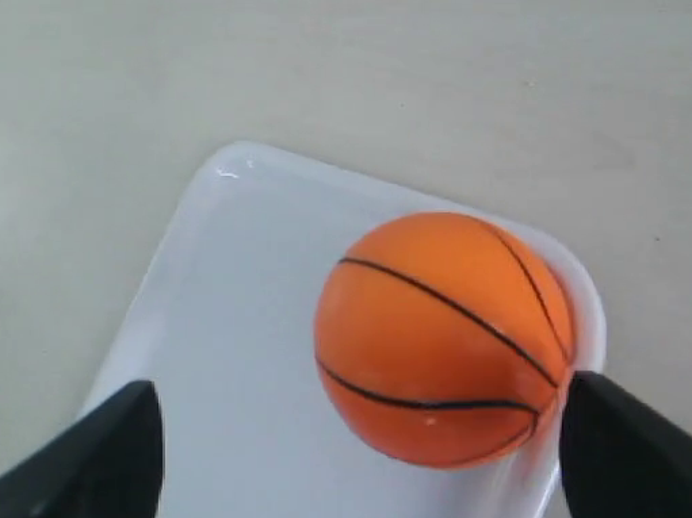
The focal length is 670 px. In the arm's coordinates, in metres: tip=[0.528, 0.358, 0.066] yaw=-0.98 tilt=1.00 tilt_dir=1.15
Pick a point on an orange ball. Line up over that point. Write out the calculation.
Orange ball: at (444, 338)
Going straight down, the gripper lands at: (418, 437)
Offset right in the image ~ 0.010 m
Offset up in the image ~ 0.017 m
Image right, in the arm's axes = (cos(yaw), sin(yaw)) = (cos(-0.98), sin(-0.98)) = (0.557, -0.830)
Image up, in the arm's axes = (-sin(yaw), cos(yaw)) = (0.830, 0.557)
Move = offset right * image right + offset up * image up = 0.010 * (0.557, -0.830) + 0.017 * (0.830, 0.557) = (0.020, 0.001) m
Goal = tip + move = (0.528, 0.358) + (0.020, 0.001) = (0.548, 0.359) m
Distance to move = sqrt(0.020**2 + 0.001**2) = 0.02002 m
Lined up before moving (within 0.02 m)? 0.02002 >= 0.02, so no
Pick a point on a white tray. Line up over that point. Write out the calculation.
White tray: at (244, 396)
Going straight down, the gripper lands at: (418, 437)
Offset right in the image ~ -0.104 m
Offset up in the image ~ 0.029 m
Image right, in the arm's axes = (cos(yaw), sin(yaw)) = (cos(-0.98), sin(-0.98)) = (0.557, -0.830)
Image up, in the arm's axes = (-sin(yaw), cos(yaw)) = (0.830, 0.557)
Move = offset right * image right + offset up * image up = -0.104 * (0.557, -0.830) + 0.029 * (0.830, 0.557) = (-0.034, 0.102) m
Goal = tip + move = (0.528, 0.358) + (-0.034, 0.102) = (0.494, 0.460) m
Distance to move = sqrt((-0.034)**2 + 0.102**2) = 0.108 m
Lined up before moving (within 0.02 m)? 0.108 >= 0.02, so no
